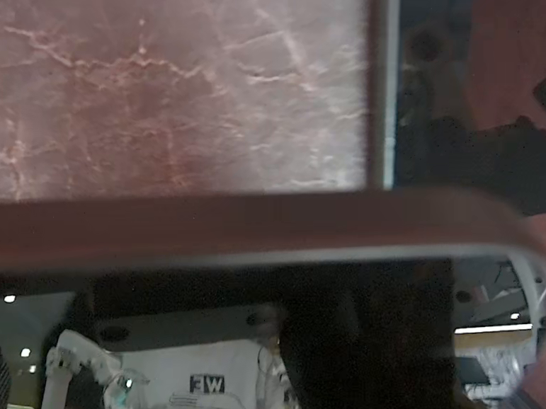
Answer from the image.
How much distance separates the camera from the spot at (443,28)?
118 mm.
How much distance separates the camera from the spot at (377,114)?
123 mm.
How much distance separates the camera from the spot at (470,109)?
125 mm.
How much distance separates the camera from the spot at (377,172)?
126 mm.
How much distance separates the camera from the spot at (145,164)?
115 mm.
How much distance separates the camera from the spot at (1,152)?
104 mm.
